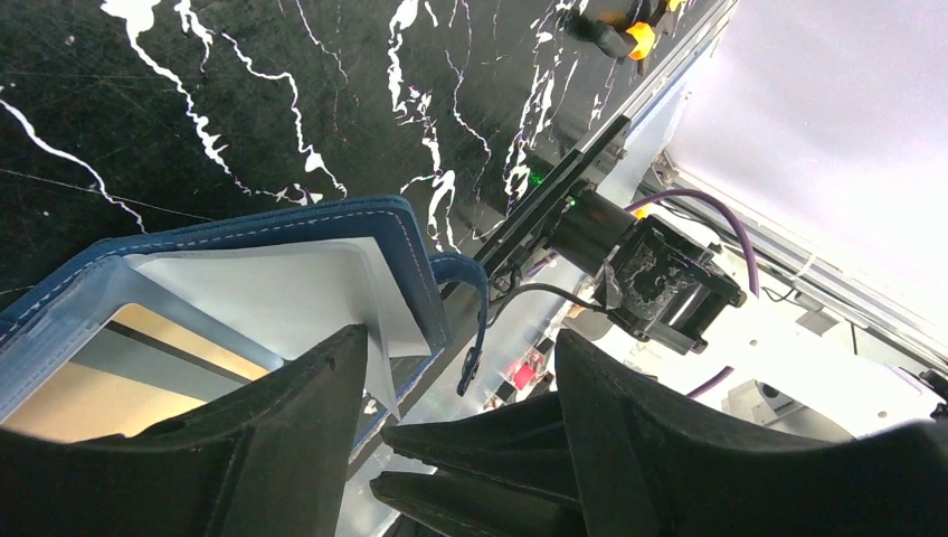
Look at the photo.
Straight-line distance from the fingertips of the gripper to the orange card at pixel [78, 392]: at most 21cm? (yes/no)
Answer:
Yes.
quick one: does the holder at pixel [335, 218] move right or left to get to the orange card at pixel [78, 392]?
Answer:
Left.
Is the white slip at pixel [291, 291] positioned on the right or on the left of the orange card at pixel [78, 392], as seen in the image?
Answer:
Right.
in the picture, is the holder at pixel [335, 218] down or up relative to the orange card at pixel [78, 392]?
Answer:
Up.
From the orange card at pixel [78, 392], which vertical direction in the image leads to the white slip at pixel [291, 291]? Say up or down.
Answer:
Up.
